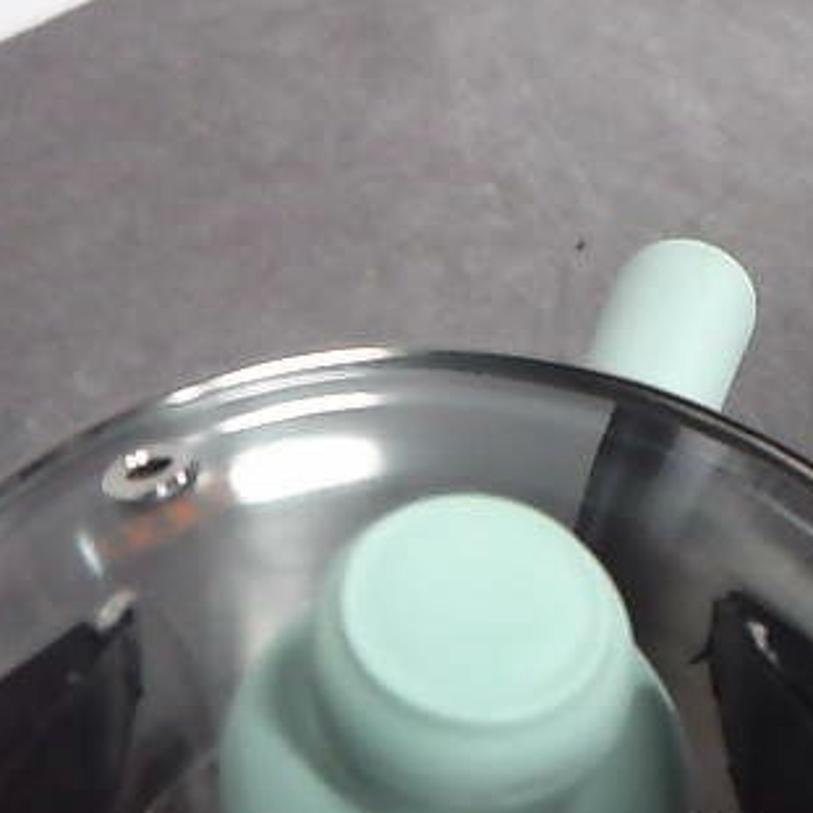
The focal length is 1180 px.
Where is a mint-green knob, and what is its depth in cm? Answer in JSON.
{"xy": [456, 775], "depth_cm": 10.6}
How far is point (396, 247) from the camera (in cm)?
46.3
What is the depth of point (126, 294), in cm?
43.2
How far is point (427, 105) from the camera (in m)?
0.540
